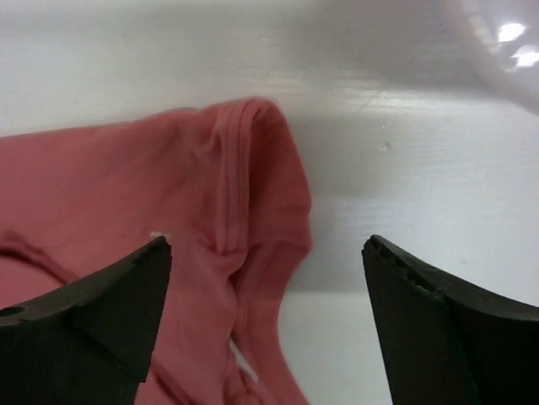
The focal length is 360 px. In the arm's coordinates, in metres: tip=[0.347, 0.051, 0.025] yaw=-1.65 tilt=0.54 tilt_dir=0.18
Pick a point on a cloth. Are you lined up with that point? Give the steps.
Cloth: at (67, 200)
Going straight down, the gripper lands at: (275, 211)
Error right in the image ~ -0.116 m
Error up in the image ~ 0.000 m
Image right, in the arm's axes = (cos(yaw), sin(yaw)) = (cos(-1.65), sin(-1.65)) = (-0.079, -0.997)
Image up, in the arm's axes = (-sin(yaw), cos(yaw)) = (0.997, -0.079)
Move = error right * image right + error up * image up = -0.116 * (-0.079, -0.997) + 0.000 * (0.997, -0.079) = (0.009, 0.116) m
Target = tip + move = (0.347, 0.051) + (0.009, 0.116) = (0.356, 0.167) m
Length of the move = sqrt(0.009**2 + 0.116**2) = 0.116 m
Lined up (within 0.02 m)? 0.116 >= 0.02, so no
